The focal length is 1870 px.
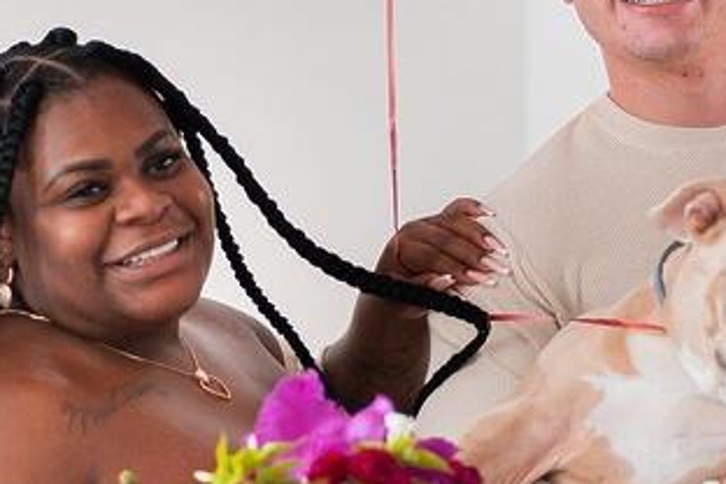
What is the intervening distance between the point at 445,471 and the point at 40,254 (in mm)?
484

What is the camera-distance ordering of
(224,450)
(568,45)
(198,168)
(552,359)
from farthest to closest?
1. (568,45)
2. (198,168)
3. (552,359)
4. (224,450)

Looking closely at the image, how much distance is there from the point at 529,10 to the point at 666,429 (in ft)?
6.01

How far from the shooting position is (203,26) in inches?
124

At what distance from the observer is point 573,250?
1.43m

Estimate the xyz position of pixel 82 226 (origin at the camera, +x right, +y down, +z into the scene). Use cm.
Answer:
(-23, -1, 150)

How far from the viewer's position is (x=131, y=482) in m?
1.30

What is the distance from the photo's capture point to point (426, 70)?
308cm

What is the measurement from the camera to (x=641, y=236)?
4.63ft

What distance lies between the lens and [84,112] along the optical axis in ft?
5.01

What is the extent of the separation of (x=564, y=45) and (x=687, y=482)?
1.63 meters

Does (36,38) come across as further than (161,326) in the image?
Yes

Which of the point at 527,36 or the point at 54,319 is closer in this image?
the point at 54,319

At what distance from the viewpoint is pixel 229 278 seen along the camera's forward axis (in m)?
3.04

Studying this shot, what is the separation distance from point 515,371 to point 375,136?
170 cm

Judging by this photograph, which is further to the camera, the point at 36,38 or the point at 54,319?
the point at 36,38

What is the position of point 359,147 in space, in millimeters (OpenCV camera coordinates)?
(-6, -157, 3119)

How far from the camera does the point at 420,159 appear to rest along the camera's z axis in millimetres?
3067

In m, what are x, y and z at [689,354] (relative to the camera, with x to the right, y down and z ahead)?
(0.23, 0.08, 1.29)

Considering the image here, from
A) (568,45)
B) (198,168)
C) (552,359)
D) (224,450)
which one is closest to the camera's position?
(224,450)

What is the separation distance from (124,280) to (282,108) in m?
1.63

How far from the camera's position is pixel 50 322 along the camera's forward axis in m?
1.56

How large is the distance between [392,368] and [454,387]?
354 millimetres
